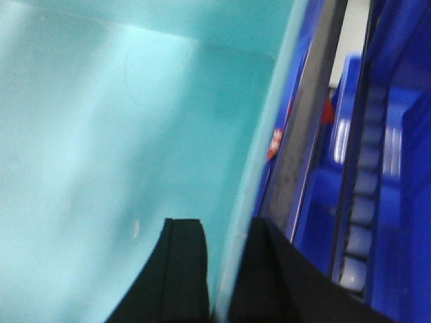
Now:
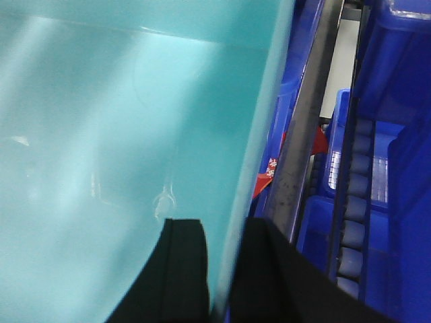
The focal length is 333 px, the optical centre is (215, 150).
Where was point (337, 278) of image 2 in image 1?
[344, 258]
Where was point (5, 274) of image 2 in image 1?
out of view
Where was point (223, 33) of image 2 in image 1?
out of view
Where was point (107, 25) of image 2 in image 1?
out of view
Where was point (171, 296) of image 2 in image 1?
on the gripper
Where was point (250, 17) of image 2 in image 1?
out of view
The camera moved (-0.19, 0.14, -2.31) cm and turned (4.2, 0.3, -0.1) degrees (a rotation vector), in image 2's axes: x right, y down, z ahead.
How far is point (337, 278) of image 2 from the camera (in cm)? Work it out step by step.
In image 1: (344, 258)
Lens distortion: small
Without the rotation = (344, 258) rotated by (-4.2, -0.3, 0.1) degrees = (345, 286)
Parallax in x = 345 - 337 = 8 px, too small to triangulate
Estimated depth ≈ 35.7 cm
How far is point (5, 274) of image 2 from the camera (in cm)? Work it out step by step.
In image 1: out of view, so can't triangulate
Estimated depth ≈ 20.3 cm
